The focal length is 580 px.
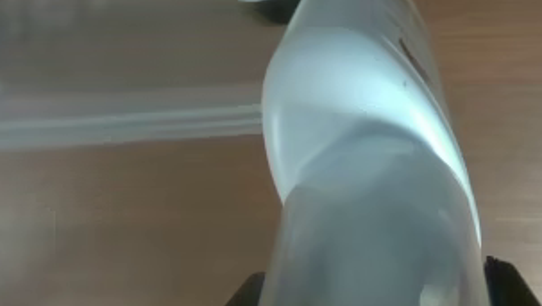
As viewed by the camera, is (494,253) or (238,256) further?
(238,256)

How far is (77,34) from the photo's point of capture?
36.4 centimetres

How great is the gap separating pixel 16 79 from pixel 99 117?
0.057 meters

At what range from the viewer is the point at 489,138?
1.062 feet

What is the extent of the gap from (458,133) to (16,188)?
0.281m

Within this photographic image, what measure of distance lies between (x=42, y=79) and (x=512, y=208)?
0.972 feet

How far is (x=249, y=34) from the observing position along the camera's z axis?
340 millimetres

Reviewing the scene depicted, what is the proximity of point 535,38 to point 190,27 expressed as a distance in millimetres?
200

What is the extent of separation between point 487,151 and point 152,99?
0.664ft

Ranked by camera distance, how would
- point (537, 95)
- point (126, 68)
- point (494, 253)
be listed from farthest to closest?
point (126, 68) → point (494, 253) → point (537, 95)

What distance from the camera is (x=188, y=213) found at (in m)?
0.377

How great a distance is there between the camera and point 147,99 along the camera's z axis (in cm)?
36.4

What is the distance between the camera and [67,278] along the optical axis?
1.336 feet

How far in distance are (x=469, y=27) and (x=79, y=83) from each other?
9.34 inches

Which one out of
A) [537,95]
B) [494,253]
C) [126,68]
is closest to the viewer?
[537,95]

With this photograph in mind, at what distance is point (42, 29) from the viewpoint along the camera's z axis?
0.368 metres

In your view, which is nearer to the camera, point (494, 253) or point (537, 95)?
point (537, 95)

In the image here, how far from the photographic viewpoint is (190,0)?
344 mm

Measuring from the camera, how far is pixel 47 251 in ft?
1.331

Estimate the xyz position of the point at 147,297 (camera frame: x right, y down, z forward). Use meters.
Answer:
(-0.077, 0.092, 0.398)

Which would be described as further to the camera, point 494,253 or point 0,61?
point 0,61

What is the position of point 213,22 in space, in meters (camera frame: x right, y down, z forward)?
(-0.033, -0.077, 0.344)

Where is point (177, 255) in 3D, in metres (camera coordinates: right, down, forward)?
(-0.056, 0.063, 0.386)
